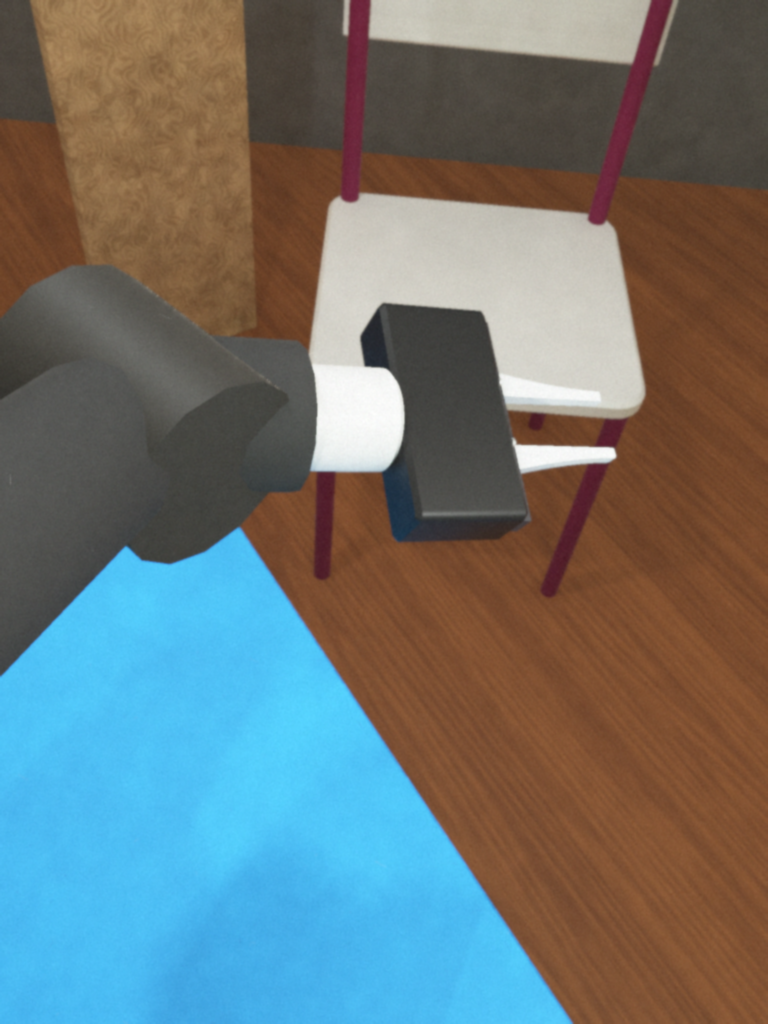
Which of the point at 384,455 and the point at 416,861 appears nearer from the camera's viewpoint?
the point at 384,455

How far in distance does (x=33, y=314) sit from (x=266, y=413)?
103mm

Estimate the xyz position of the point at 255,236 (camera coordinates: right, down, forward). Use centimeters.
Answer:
(-28.9, -61.9, 208.2)

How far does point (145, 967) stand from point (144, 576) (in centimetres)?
28.3

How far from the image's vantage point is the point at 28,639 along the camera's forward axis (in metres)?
0.289

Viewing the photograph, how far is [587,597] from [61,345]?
128.6 centimetres

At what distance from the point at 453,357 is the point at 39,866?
412 millimetres

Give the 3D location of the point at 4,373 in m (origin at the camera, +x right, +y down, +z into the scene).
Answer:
(-0.156, -0.057, 0.381)

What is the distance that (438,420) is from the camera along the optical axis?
0.442 m

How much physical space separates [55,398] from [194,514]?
0.083 meters

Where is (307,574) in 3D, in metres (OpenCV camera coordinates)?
(-0.127, 0.104, 1.535)

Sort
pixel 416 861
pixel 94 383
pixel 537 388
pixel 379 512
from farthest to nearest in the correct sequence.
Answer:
pixel 379 512
pixel 416 861
pixel 537 388
pixel 94 383

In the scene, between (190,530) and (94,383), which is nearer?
(94,383)

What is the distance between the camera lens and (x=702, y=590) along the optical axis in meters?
1.576

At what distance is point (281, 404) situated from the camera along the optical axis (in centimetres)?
39.3

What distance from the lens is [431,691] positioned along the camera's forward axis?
1.420m

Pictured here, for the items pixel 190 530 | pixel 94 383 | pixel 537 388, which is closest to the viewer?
pixel 94 383

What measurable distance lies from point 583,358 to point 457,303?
7.48 inches

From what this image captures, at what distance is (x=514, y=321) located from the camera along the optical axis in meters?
1.262

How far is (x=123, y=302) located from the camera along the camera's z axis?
384 millimetres

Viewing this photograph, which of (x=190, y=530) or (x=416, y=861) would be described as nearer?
(x=190, y=530)

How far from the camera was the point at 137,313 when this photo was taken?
38.0cm

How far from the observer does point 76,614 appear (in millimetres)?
699
